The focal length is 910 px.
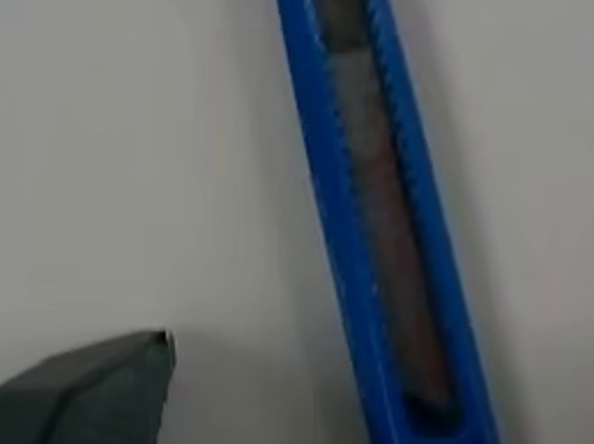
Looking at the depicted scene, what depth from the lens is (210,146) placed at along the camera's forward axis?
120mm

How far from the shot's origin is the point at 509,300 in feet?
0.378

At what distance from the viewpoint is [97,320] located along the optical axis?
109 millimetres

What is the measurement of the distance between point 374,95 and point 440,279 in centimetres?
2.6

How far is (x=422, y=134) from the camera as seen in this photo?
11.4 centimetres

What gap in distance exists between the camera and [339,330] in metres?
0.111

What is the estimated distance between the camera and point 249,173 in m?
0.118

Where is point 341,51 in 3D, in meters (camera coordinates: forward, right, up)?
(0.118, 0.006, 0.022)

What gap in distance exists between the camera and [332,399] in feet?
0.355

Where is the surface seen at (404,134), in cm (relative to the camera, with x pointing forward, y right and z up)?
(11.3, 1.3, 1.1)

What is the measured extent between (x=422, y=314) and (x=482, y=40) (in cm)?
4.7

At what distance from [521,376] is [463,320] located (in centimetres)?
1.5

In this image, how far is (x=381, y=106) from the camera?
0.379ft

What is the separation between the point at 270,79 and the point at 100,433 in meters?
0.059

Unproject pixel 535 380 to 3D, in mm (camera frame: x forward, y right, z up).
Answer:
(111, 30, -20)

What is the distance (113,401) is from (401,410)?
3.1cm

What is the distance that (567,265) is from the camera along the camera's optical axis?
118 mm
